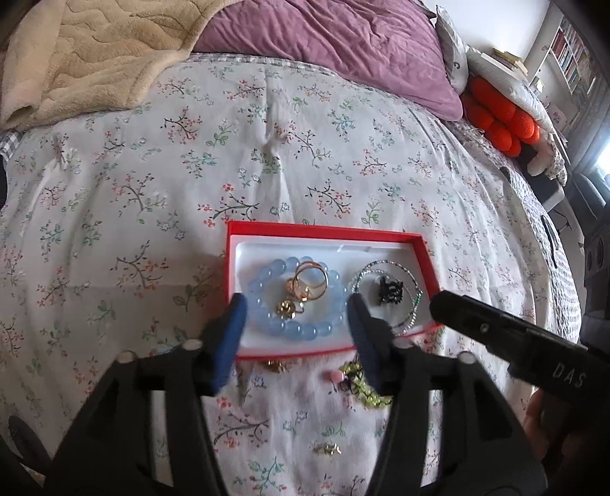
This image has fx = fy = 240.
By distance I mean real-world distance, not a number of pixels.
* **distance between pixel x=382, y=150 and pixel x=259, y=345:** 330mm
* **camera-nearest of pixel x=335, y=341 and pixel x=382, y=150:** pixel x=335, y=341
* **nearer to lens (pixel x=229, y=190 / pixel x=289, y=348):** pixel x=289, y=348
* **pixel x=224, y=66 to pixel x=229, y=190 dist:** 262mm
